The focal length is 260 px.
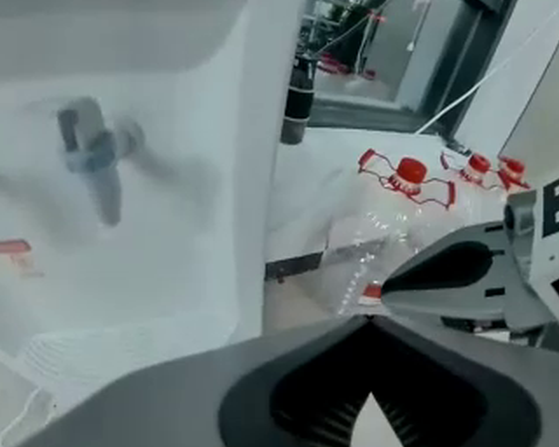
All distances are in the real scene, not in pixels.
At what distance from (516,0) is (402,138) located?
773 mm

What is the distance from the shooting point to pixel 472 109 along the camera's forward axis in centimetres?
86.6

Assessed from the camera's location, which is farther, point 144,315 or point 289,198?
point 289,198

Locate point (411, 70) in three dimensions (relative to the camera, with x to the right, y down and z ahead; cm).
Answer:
(53.3, -67.1, 92.1)

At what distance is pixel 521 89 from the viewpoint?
0.627 metres

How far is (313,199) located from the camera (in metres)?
0.682

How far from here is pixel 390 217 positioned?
530 millimetres

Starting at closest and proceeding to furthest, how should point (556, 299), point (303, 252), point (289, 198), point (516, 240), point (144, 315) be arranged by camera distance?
1. point (556, 299)
2. point (516, 240)
3. point (144, 315)
4. point (289, 198)
5. point (303, 252)

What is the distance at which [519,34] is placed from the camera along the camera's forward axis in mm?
562

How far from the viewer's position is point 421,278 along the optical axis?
18.4 centimetres

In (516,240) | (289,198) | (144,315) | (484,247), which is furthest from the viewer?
(289,198)

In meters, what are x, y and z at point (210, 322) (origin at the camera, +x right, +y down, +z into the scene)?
(-0.079, 0.108, 0.302)

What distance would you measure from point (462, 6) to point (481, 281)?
49.47 inches

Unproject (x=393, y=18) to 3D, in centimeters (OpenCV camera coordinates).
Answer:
(36.0, -74.9, 72.0)

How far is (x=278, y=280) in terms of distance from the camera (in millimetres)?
913

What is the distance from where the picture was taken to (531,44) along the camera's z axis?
1.738ft

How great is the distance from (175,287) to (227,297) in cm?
5.2

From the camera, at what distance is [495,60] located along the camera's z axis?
0.699 metres

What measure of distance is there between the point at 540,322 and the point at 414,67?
1.180m

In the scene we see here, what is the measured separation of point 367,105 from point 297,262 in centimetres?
69.9

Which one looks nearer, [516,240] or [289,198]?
[516,240]

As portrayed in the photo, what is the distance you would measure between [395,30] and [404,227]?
0.794m

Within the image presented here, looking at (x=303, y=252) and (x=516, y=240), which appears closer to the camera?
(x=516, y=240)
